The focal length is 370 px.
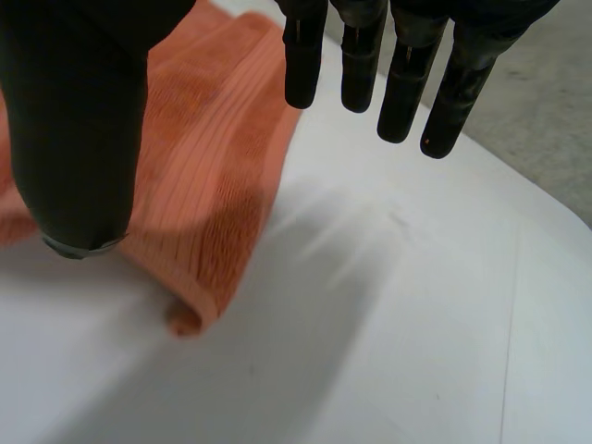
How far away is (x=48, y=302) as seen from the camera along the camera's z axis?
141 millimetres

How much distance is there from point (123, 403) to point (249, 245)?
10.0cm

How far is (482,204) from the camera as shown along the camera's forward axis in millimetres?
404

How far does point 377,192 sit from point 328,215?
7.6 cm

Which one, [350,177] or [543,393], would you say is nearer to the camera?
[543,393]

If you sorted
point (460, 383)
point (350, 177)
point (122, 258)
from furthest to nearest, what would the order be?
point (350, 177) → point (460, 383) → point (122, 258)

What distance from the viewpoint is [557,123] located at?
1.756ft

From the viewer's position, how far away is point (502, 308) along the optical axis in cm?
27.6

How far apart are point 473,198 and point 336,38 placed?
0.402 meters

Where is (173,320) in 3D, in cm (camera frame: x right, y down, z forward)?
(-5.2, 4.4, 15.8)

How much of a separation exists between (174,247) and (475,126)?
1.865ft

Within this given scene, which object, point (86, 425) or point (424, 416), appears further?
point (424, 416)

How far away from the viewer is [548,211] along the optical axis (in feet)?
1.664

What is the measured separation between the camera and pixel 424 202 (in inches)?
13.49

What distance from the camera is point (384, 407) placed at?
0.174 meters

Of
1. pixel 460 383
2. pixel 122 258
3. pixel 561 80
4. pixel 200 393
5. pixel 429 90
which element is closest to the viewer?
pixel 200 393

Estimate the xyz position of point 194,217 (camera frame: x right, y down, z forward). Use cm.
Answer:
(-5.4, -0.1, 20.2)

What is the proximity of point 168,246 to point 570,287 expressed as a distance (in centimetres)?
38.3

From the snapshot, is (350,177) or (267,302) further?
(350,177)

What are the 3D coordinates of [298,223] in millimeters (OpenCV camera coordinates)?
(4, 3, 241)

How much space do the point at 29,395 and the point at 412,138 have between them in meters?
0.443

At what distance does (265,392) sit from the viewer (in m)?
0.154

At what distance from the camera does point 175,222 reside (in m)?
0.194
